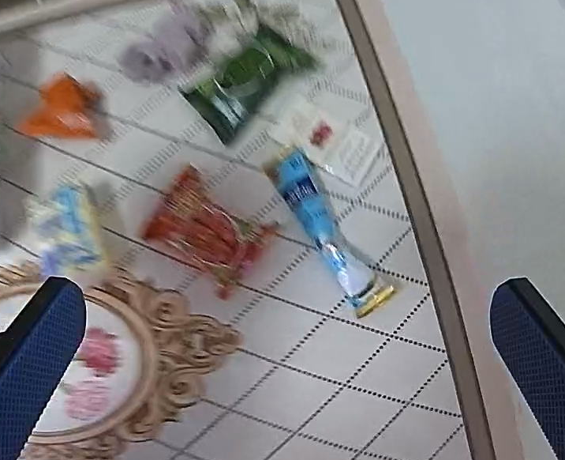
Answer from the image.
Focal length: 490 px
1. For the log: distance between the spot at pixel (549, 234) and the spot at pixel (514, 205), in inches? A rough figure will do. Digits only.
2
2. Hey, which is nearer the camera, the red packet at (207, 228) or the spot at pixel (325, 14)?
red packet at (207, 228)
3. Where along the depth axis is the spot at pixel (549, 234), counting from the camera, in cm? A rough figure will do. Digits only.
47
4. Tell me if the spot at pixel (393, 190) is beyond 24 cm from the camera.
yes
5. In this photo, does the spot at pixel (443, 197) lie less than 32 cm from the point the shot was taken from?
no
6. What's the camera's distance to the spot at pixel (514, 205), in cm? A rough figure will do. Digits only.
48
